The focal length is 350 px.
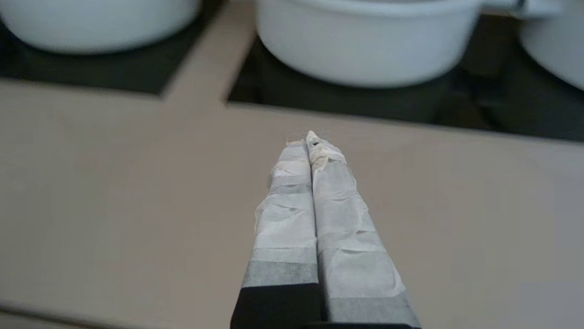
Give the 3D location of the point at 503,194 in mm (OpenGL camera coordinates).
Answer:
(209, -30, -346)

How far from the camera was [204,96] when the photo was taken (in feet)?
1.491

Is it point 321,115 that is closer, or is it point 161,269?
point 161,269

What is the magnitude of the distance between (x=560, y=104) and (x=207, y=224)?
0.444 m

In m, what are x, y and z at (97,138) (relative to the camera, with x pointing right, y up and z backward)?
(-0.233, 0.031, -0.403)

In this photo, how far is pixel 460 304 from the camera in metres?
0.276

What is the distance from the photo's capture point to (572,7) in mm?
422

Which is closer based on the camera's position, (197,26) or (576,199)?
(576,199)

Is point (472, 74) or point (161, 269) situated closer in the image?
point (161, 269)

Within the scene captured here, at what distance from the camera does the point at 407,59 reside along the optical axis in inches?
16.63

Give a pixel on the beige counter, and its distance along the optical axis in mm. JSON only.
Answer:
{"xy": [96, 188], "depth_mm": 356}

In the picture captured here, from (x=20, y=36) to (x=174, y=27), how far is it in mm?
231

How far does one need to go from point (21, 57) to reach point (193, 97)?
298 mm

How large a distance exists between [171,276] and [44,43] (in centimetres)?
43.5

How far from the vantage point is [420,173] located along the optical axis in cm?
36.4

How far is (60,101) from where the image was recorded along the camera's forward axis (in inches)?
17.64

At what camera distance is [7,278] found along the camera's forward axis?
288 mm

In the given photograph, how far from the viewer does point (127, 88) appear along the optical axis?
0.464m
